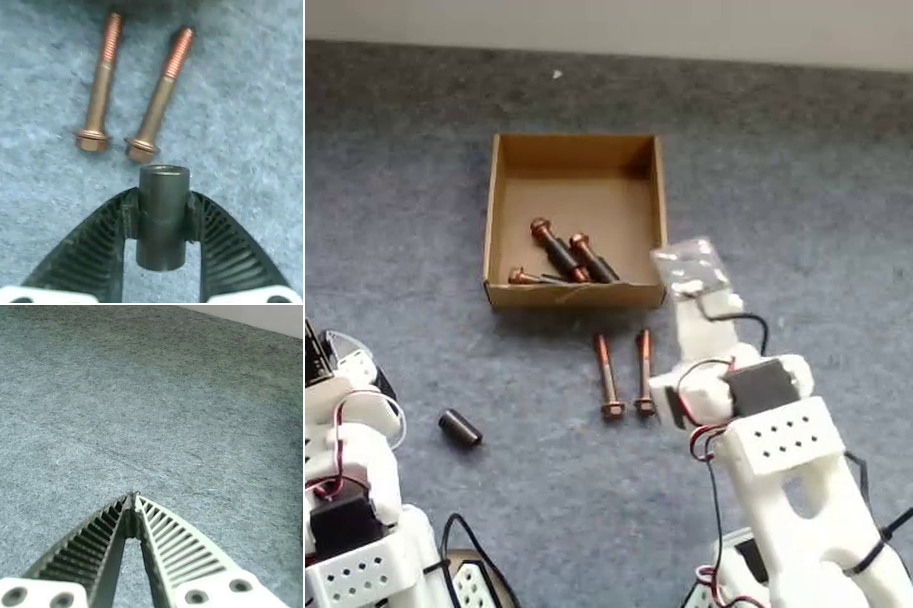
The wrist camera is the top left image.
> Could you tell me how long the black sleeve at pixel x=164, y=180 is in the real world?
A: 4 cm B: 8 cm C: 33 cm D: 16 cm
A: 4 cm
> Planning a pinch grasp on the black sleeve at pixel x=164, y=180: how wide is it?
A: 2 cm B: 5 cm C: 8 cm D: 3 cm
A: 2 cm
